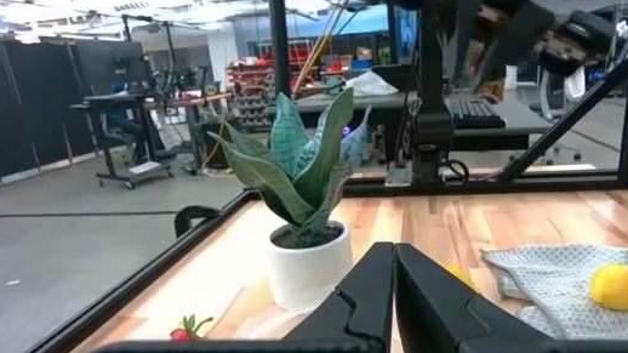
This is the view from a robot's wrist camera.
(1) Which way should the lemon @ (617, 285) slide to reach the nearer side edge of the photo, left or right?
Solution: right
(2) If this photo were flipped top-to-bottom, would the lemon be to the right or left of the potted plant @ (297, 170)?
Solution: right
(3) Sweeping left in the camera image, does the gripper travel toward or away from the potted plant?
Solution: toward
